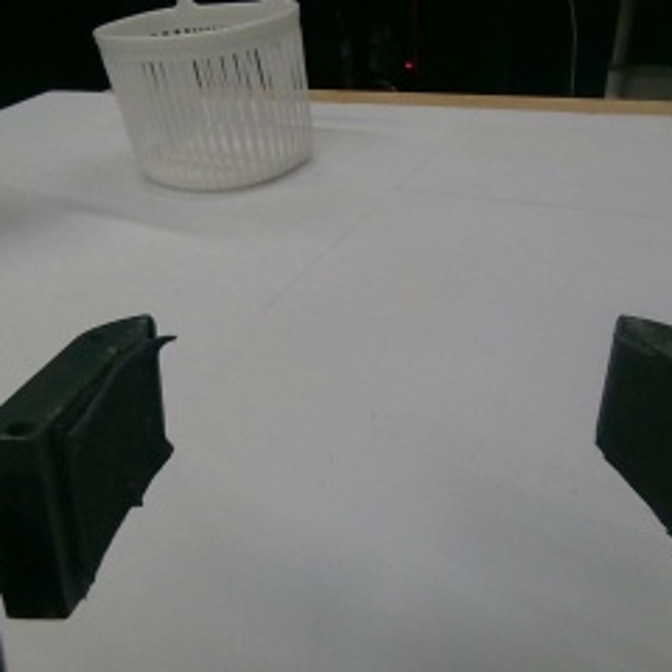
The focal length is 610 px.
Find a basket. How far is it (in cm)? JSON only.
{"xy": [203, 63], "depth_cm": 33.3}
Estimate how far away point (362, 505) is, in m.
0.18
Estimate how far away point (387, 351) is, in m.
0.24
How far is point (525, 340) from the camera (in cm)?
23.0
